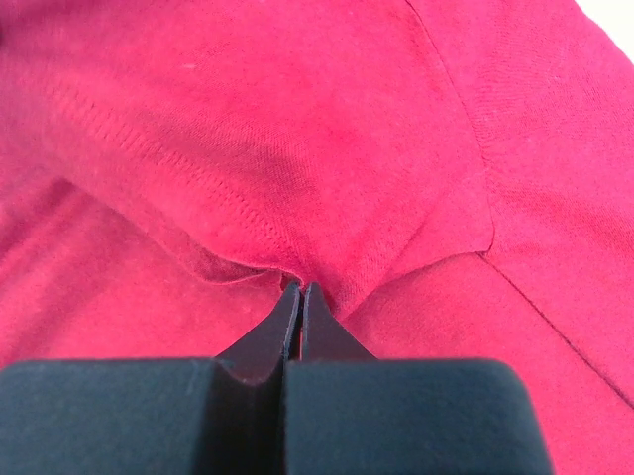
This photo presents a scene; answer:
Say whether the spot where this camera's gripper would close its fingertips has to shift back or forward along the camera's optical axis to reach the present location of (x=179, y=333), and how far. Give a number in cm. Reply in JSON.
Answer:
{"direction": "forward", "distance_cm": 4.4}

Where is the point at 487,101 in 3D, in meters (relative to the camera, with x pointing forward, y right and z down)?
(0.170, 0.074, -0.061)

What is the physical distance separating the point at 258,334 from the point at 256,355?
1.4 cm

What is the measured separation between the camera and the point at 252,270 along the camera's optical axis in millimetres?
168

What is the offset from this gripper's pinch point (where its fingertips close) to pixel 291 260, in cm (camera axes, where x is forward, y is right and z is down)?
(1.2, -0.5, -1.1)

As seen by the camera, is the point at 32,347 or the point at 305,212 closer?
the point at 305,212

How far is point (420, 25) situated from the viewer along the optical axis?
16.8cm

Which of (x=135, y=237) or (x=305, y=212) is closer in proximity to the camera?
(x=305, y=212)

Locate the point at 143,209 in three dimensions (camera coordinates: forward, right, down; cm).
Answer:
(16.9, -7.7, -1.3)

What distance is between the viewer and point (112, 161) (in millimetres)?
159

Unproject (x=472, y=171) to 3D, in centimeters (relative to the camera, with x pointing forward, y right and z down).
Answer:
(17.0, 6.7, -3.0)

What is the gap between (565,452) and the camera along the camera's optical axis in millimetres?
178

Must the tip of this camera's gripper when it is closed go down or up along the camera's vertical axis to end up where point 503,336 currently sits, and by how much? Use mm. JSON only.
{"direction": "down", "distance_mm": 25}

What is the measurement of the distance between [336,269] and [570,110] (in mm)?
126

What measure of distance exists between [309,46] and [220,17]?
0.040m

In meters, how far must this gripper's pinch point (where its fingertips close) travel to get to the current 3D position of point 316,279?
0.015

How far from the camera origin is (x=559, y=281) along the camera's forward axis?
17.5cm

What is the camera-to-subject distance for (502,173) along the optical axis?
170mm

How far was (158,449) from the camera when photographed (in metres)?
0.030

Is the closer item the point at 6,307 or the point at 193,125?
the point at 193,125

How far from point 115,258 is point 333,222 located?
113 mm

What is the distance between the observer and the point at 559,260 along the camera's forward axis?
0.575 ft

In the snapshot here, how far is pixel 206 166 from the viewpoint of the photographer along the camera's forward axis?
165 mm

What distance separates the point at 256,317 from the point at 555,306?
0.138m
